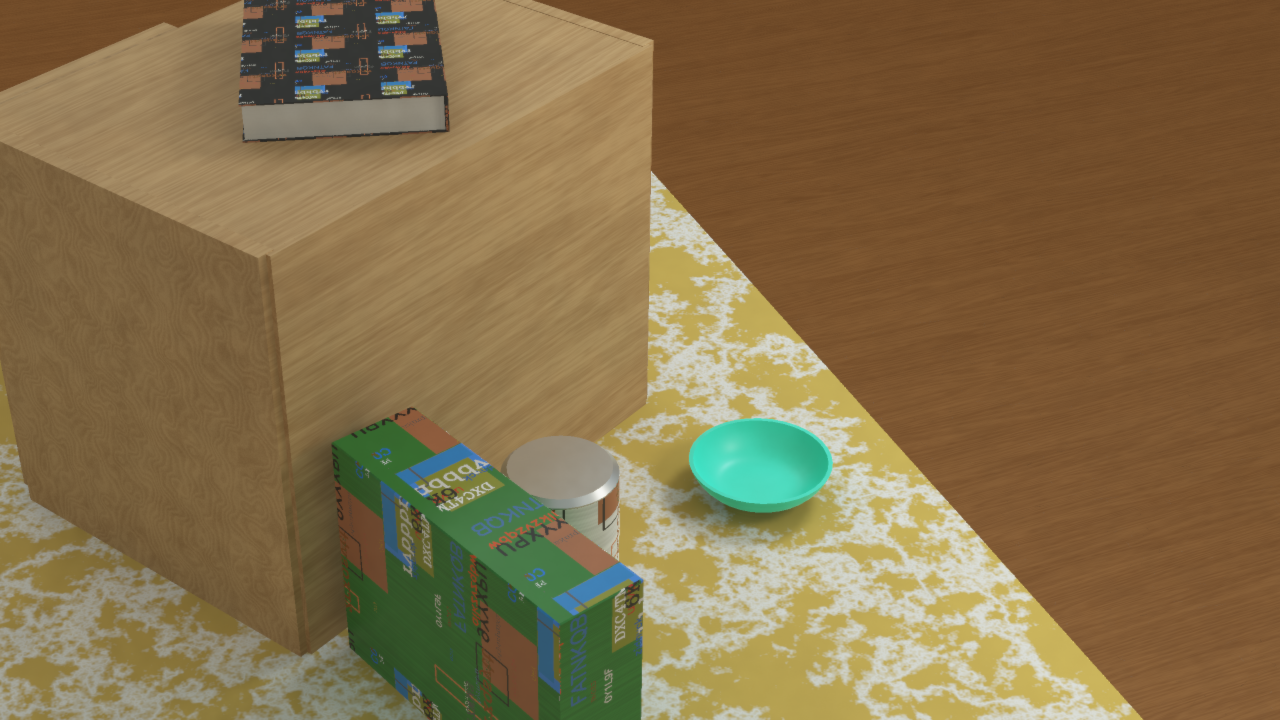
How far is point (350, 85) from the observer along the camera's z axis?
1.23 metres

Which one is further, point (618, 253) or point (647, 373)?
point (647, 373)

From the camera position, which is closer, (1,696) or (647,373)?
(1,696)

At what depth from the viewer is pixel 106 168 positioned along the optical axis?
1188 mm

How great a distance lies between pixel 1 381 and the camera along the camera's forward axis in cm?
151.5

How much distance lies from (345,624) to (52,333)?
261 mm

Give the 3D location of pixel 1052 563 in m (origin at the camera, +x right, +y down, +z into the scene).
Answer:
(0.528, 0.261, 2.586)

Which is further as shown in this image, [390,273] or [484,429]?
[484,429]

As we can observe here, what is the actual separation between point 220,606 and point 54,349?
0.20 metres

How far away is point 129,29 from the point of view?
3903 mm

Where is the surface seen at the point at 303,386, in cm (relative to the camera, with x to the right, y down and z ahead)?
(-19.5, 1.5, 116.9)

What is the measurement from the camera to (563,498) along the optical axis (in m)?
1.22

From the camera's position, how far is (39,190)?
3.973 ft

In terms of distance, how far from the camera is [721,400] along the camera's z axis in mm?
1506

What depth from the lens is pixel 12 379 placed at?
133.5 cm

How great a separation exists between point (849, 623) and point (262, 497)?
0.38 metres

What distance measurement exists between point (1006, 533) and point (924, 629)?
1.38m
